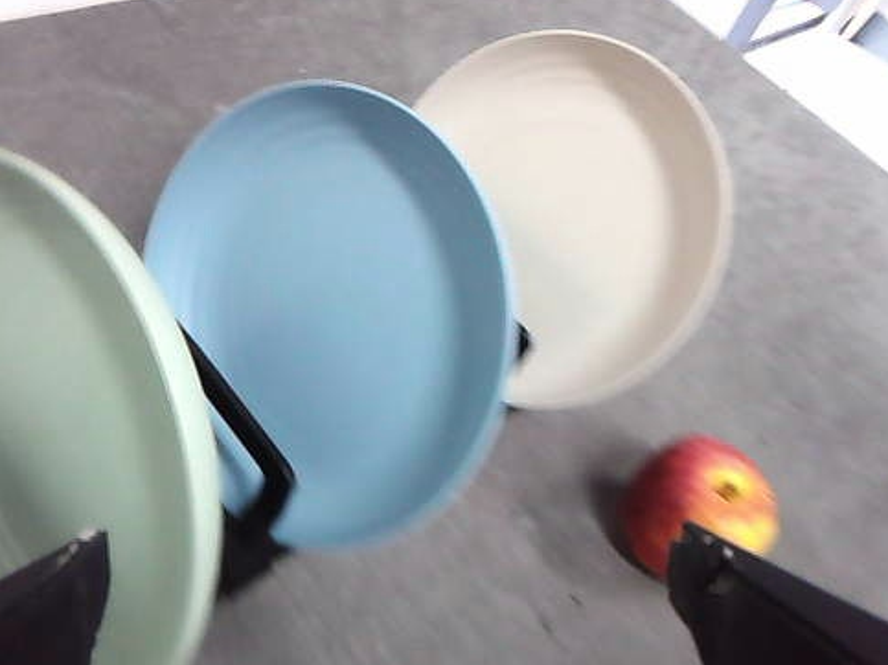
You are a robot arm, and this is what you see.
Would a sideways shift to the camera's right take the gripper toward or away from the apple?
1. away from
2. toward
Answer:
2. toward
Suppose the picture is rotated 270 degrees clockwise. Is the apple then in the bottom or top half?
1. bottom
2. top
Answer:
2. top
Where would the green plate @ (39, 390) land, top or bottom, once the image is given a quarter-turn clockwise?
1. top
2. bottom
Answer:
1. top
